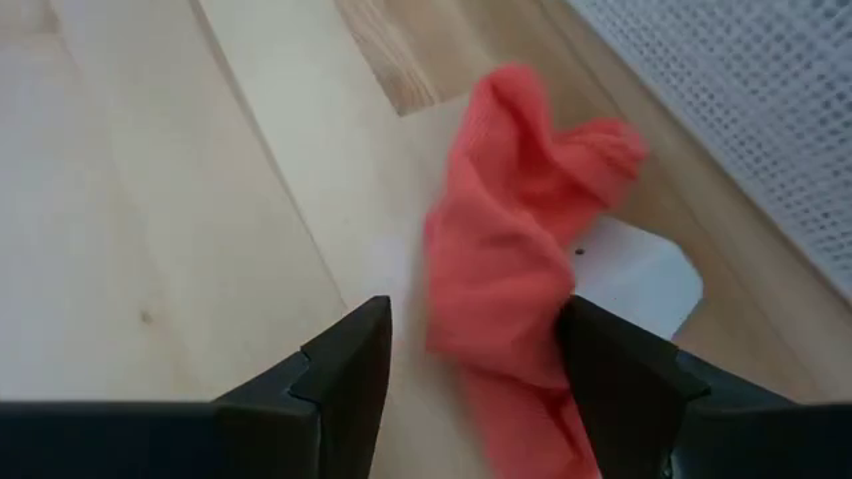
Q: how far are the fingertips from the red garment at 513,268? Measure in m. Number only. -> 0.017
